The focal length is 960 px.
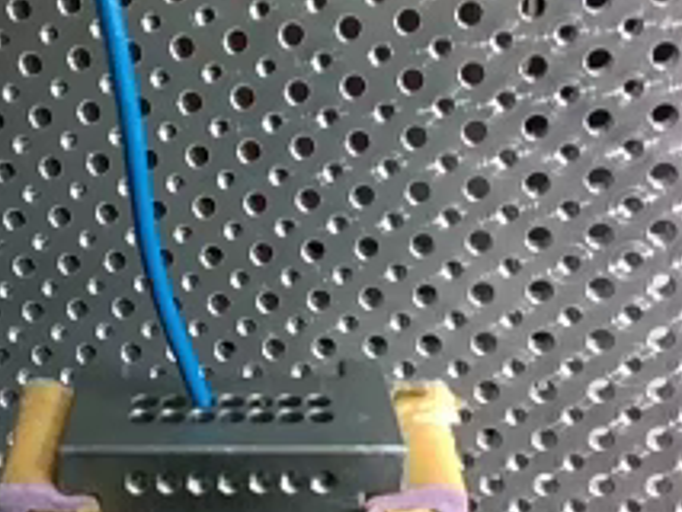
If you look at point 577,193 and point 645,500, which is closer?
point 577,193

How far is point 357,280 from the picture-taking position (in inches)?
14.43

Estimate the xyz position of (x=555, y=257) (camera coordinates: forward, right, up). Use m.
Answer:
(0.355, 0.075, -0.001)

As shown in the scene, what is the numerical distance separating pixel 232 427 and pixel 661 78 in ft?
0.853

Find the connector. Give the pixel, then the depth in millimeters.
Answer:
[228,452], 110 millimeters

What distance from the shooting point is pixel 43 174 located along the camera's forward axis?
0.367 m

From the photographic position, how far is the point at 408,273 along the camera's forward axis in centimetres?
36.4

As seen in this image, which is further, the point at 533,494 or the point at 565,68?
the point at 533,494

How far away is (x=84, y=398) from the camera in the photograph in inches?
4.73

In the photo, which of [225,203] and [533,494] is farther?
[533,494]

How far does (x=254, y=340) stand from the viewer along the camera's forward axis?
38.0 centimetres

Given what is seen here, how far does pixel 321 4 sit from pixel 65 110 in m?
0.104

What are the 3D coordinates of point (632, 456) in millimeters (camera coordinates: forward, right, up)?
(378, 108, -75)

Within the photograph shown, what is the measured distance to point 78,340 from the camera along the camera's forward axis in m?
0.389

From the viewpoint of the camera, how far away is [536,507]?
1.275ft

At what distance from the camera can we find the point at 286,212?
1.185 ft

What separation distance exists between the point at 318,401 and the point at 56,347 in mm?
296

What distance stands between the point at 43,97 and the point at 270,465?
28.1 centimetres
